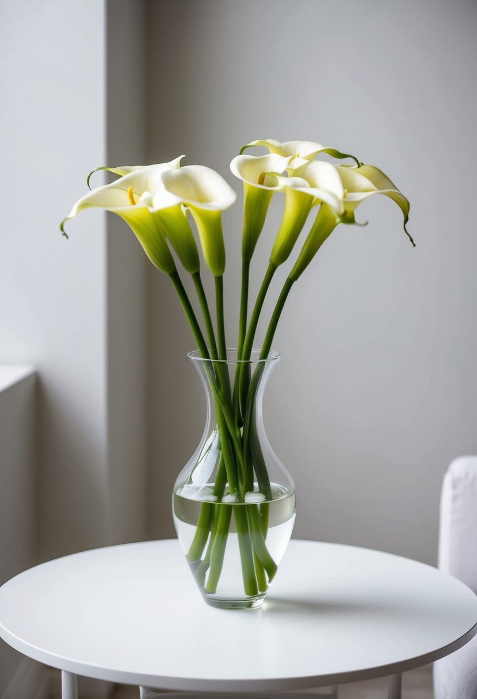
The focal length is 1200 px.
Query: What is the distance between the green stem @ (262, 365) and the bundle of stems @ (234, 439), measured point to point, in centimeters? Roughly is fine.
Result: 8 centimeters.
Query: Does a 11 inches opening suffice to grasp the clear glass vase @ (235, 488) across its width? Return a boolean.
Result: True
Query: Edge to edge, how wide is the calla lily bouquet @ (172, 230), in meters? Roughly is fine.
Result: 0.36 meters.
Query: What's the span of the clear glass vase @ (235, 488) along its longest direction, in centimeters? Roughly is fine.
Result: 26 centimeters.
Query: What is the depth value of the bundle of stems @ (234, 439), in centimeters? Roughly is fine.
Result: 123 centimeters.
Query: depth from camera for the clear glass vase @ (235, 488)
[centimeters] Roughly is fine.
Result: 123 centimeters.
